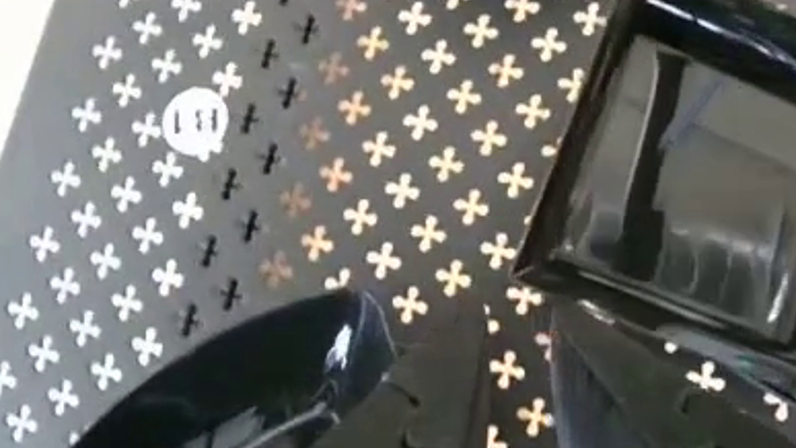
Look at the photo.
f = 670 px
**Question:** need width of the small round white sticker @ <196, 122>
[millimetres]
**Answer:** 15

**Question:** depth check: the small round white sticker @ <196, 122> vs the small square dark plate @ <768, 183>, which is farther
**Answer:** small round white sticker

**Question:** How far apart are the small round white sticker @ <196, 122> and the small square dark plate @ <768, 183> in real space, point to point, in millimetres?
**Answer:** 126

